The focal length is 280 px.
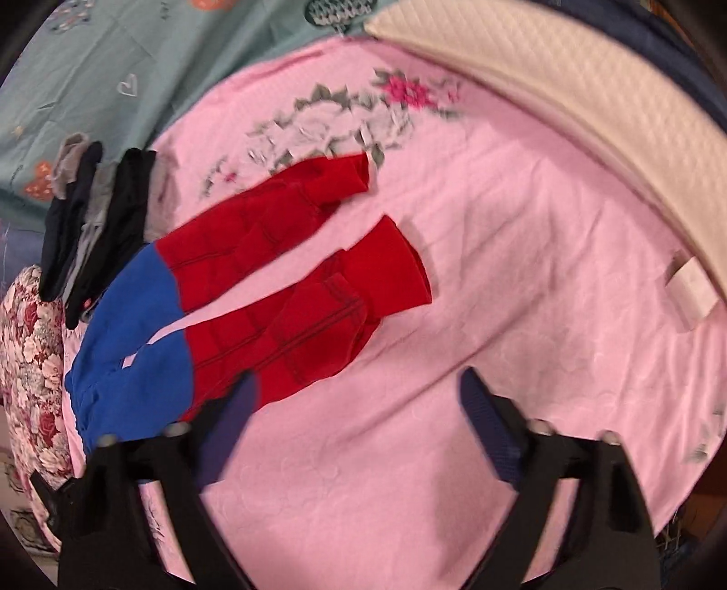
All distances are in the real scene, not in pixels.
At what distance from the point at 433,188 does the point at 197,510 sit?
0.838 feet

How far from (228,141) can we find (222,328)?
0.929 ft

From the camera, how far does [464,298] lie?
0.187m

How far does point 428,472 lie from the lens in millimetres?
150

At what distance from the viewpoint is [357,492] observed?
156 mm

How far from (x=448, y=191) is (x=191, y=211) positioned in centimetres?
31.3

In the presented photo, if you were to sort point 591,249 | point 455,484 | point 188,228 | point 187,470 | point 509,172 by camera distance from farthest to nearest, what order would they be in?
1. point 188,228
2. point 509,172
3. point 591,249
4. point 455,484
5. point 187,470

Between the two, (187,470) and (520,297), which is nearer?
(187,470)

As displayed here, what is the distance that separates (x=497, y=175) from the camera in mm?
216

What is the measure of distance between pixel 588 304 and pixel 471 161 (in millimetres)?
164

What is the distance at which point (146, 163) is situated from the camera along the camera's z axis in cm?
28.9

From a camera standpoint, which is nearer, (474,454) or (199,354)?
(474,454)

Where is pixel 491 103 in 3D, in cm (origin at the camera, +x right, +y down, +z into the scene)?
(15.9, -23.5, 25.2)

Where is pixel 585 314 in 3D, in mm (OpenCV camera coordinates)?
(161, 12, 153)

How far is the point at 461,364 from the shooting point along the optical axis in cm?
17.0

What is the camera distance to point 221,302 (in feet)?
0.820

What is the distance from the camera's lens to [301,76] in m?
0.327

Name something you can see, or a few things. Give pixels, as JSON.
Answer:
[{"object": "cream pillow", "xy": [590, 105]}, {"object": "pants", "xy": [291, 290]}, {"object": "floral cushion", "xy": [32, 363]}]
